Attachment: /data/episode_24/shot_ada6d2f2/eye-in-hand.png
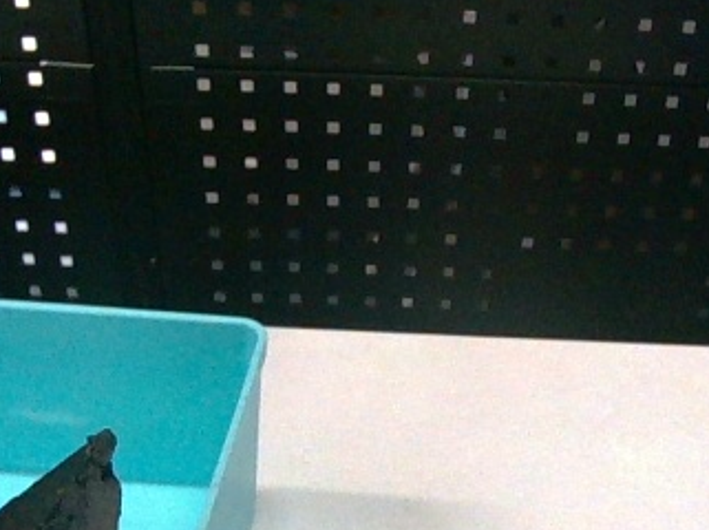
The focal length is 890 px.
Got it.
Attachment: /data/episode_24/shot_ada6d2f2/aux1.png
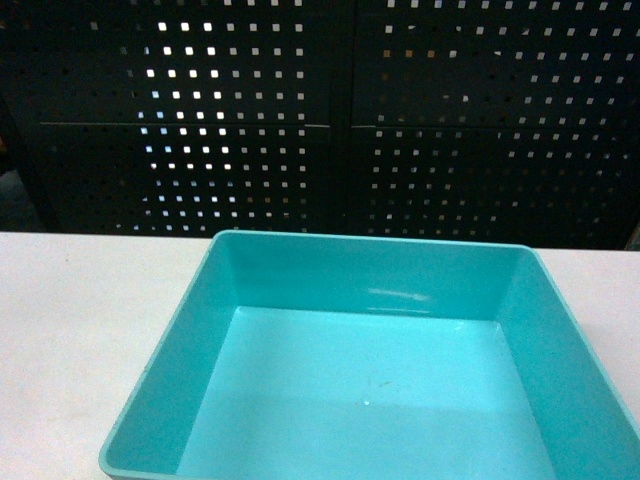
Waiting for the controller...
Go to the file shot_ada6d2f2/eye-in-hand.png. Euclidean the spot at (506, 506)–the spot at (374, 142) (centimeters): 41.4
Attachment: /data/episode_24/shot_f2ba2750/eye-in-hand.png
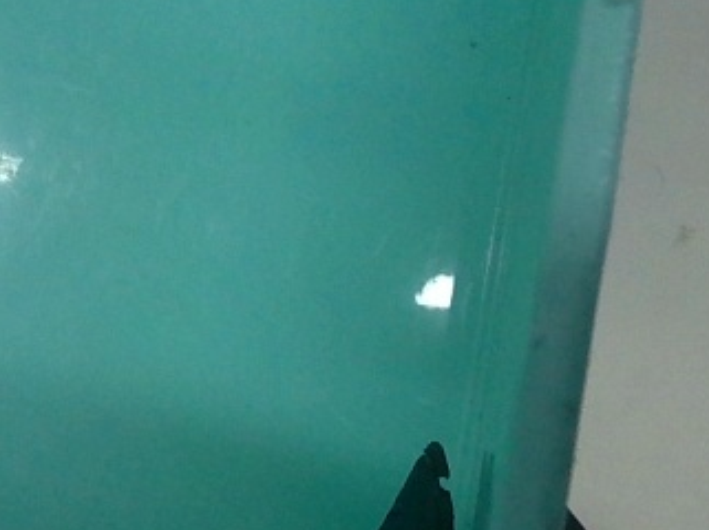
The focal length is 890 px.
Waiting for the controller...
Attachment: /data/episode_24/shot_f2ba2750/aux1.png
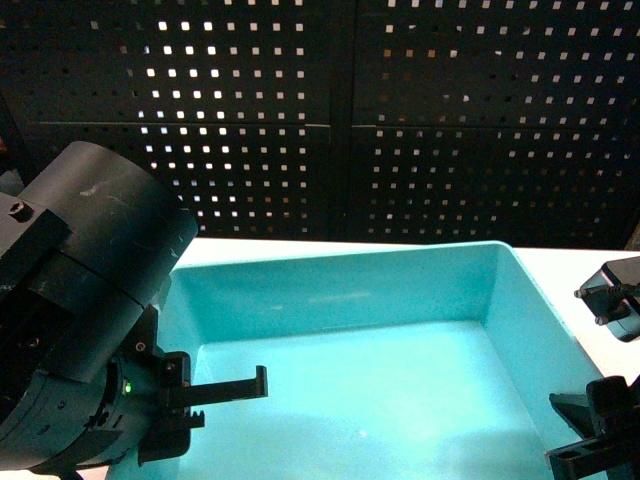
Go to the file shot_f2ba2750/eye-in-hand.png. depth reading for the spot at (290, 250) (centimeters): 15.8
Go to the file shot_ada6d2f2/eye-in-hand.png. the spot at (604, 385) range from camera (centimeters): 52.4
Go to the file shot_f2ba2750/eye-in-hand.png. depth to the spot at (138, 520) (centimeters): 15.6
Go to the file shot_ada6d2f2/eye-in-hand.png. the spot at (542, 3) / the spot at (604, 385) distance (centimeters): 34.2
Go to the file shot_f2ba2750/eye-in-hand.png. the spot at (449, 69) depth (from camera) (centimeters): 15.6
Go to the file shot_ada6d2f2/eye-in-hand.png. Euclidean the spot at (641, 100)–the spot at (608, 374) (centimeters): 31.1
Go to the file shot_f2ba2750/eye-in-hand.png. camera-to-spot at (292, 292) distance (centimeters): 15.7
